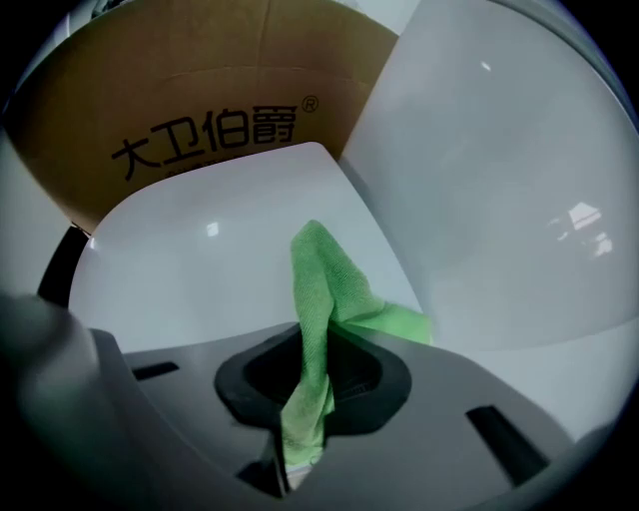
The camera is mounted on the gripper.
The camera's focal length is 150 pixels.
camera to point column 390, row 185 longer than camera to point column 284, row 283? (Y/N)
Y

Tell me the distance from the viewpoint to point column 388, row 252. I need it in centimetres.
14.9 cm

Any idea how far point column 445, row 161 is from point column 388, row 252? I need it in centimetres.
10.7 cm

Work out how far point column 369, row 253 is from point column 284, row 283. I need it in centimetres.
8.7 cm

